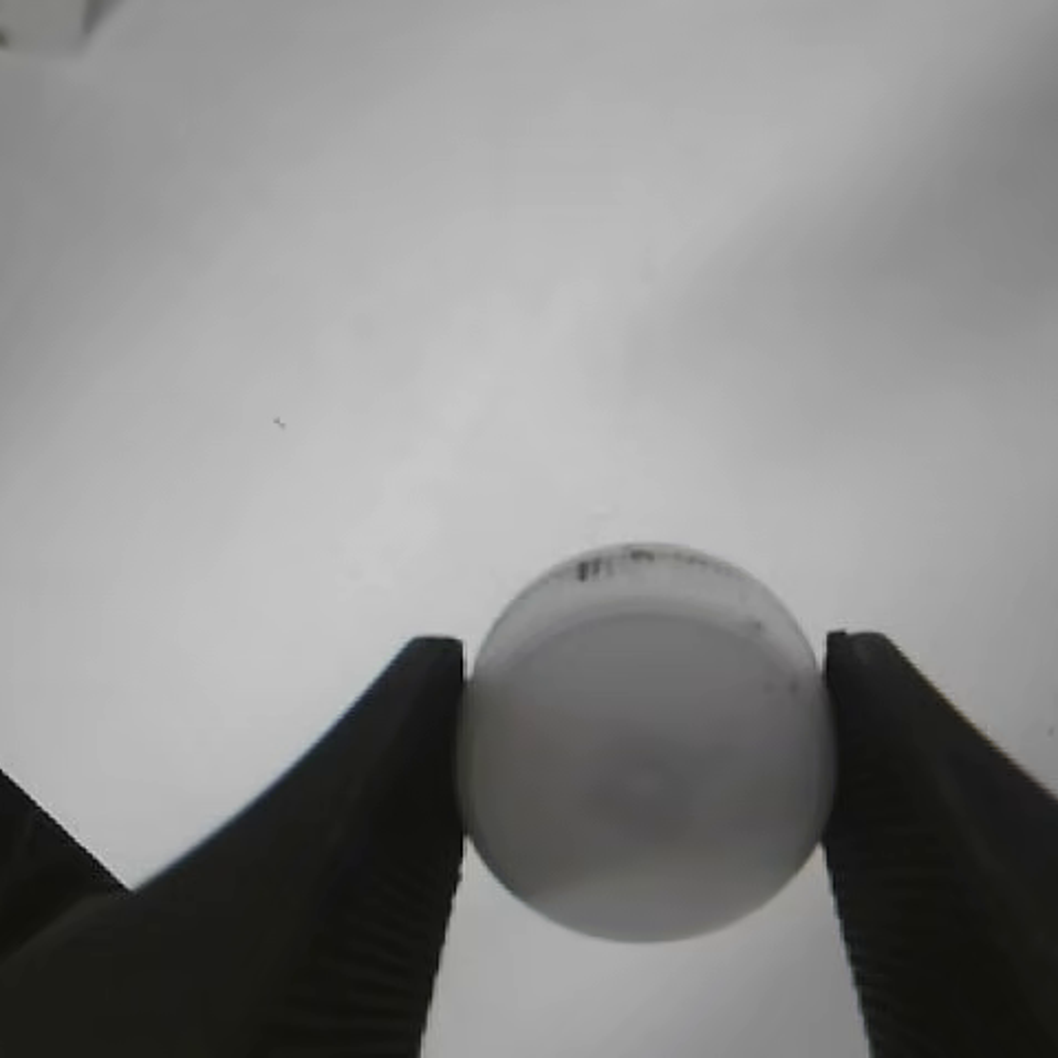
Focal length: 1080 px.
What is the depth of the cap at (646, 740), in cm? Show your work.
Real size ≈ 4.5 cm
Edges: (646, 545), (646, 942)
Apparent size = 942 − 545 = 397 px
Depth = focal length × real size / apparent size = 1080 × 4.5 / 397 = 12.2 cm
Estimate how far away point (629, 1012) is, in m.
0.30
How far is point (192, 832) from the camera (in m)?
0.30
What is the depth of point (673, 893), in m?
0.12
